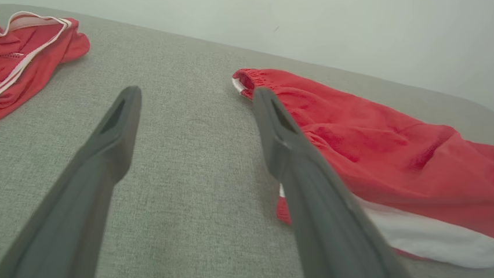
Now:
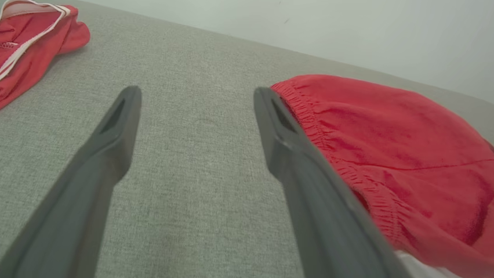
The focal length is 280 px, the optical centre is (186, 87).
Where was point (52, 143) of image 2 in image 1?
[57, 142]
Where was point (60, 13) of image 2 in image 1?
[62, 25]
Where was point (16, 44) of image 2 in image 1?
[22, 55]
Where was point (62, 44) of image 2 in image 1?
[64, 54]
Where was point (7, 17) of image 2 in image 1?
[13, 29]
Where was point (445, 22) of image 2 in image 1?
[428, 26]
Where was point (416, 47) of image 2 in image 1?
[402, 50]
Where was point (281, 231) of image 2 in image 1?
[267, 217]
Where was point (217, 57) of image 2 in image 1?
[209, 63]
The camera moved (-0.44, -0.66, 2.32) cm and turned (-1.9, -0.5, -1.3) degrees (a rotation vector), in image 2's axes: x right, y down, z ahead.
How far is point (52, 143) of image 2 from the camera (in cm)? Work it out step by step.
Same point in image 1: (57, 142)
Lens distortion: small
With the camera's turn undone = (57, 142) rotated by (1.9, 0.5, 1.3) degrees = (60, 129)
Disparity in y = 129 - 143 = -14 px
Pixels from centre = 129 - 87 = 42 px
Depth = (focal length × move down - pixels from centre × move ahead) / disparity = (280 × (-0.66) - 42 × 2.32) / (-14) = (-184.8 - 97.44) / (-14) = -282.24 / (-14) = 20.2 cm
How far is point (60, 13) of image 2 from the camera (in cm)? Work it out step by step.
Same point in image 1: (62, 25)
Lens distortion: small
With the camera's turn undone = (62, 25) rotated by (1.9, 0.5, 1.3) degrees = (65, 13)
Disparity in x = 65 - 60 = 5 px, too small to triangulate
Depth ≈ 27.4 cm
